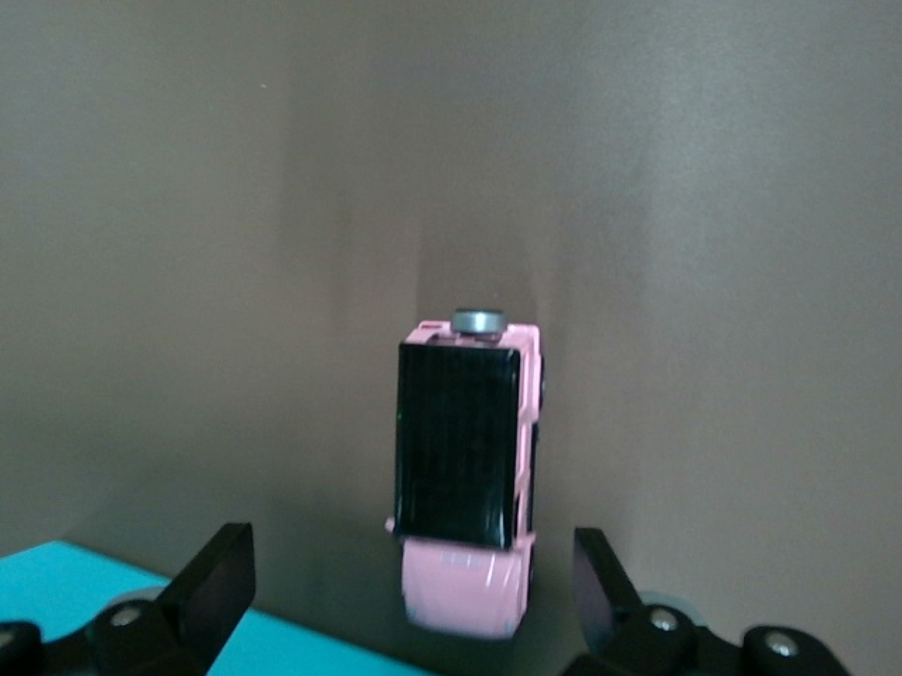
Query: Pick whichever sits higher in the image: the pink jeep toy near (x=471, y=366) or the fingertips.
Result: The pink jeep toy near (x=471, y=366) is higher in the image.
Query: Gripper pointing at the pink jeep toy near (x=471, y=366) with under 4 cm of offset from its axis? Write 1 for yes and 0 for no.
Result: 0
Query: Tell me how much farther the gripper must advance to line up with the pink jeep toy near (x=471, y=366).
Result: Around 1.0 in to go.
